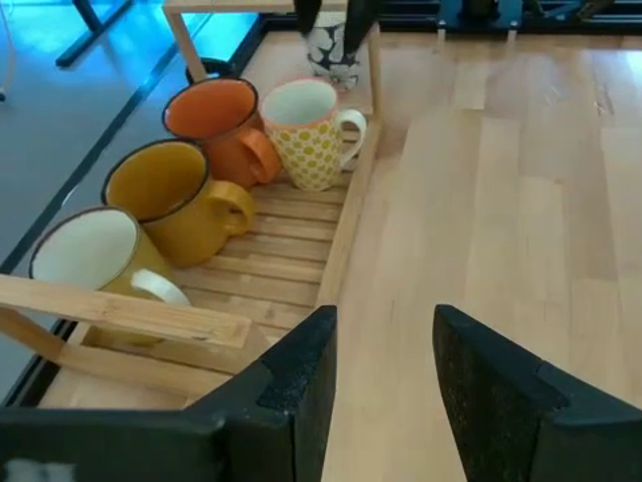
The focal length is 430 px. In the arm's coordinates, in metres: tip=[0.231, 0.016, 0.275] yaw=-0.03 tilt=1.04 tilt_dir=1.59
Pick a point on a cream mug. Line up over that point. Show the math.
Cream mug: pixel (87, 248)
Where the gripper would land: below the picture
Error right in the picture ≈ -0.247 m
Error up in the picture ≈ 0.178 m
Picture right, in the arm's axes = (cos(yaw), sin(yaw)) = (cos(-0.03), sin(-0.03)) = (1.000, -0.030)
Picture up, in the arm's axes = (-sin(yaw), cos(yaw)) = (0.030, 1.000)
Move = error right × picture right + error up × picture up = -0.247 × (1.000, -0.030) + 0.178 × (0.030, 1.000) = (-0.242, 0.185) m
Target = tip + move = (0.231, 0.016) + (-0.242, 0.185) = (-0.011, 0.201) m
Length of the move = √((-0.242)² + 0.185²) = 0.305 m
Lined up already (within 0.02 m)? 0.305 ≥ 0.02, so no
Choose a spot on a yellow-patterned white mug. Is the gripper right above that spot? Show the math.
Yellow-patterned white mug: pixel (312, 134)
Where the gripper would land: below the picture
Error right in the picture ≈ -0.060 m
Error up in the picture ≈ 0.320 m
Picture right, in the arm's axes = (cos(yaw), sin(yaw)) = (cos(-0.03), sin(-0.03)) = (1.000, -0.030)
Picture up, in the arm's axes = (-sin(yaw), cos(yaw)) = (0.030, 1.000)
Move = error right × picture right + error up × picture up = -0.060 × (1.000, -0.030) + 0.320 × (0.030, 1.000) = (-0.050, 0.322) m
Target = tip + move = (0.231, 0.016) + (-0.050, 0.322) = (0.181, 0.338) m
Length of the move = √((-0.050)² + 0.322²) = 0.326 m
Lined up (within 0.02 m)? 0.326 ≥ 0.02, so no
